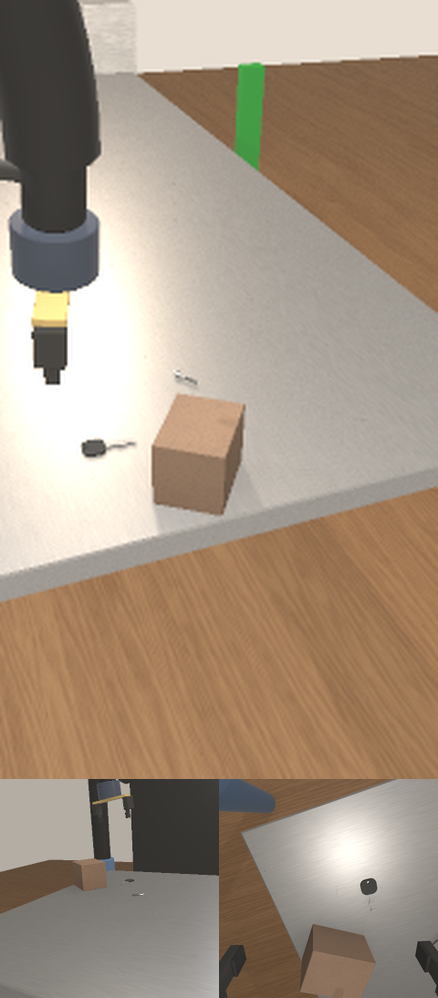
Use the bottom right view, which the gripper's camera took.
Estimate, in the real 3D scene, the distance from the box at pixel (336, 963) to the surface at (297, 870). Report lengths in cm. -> About 13 centimetres
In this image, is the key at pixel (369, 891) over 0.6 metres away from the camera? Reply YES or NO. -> NO
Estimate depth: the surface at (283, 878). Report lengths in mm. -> About 282 millimetres
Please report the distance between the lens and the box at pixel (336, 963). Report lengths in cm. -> About 25 centimetres
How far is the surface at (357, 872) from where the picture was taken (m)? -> About 0.29 metres
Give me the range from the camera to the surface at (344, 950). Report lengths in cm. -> About 27 centimetres
